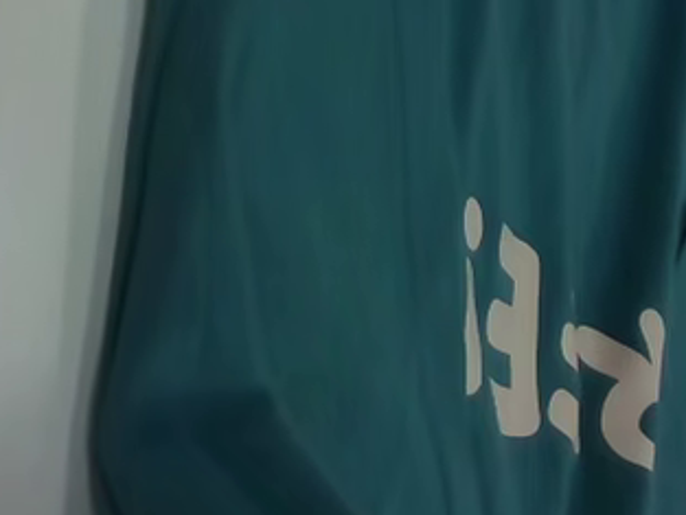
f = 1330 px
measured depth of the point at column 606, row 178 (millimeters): 427
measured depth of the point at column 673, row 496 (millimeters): 456
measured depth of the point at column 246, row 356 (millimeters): 207
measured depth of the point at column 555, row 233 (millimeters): 383
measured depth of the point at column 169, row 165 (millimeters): 212
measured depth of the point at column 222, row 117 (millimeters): 213
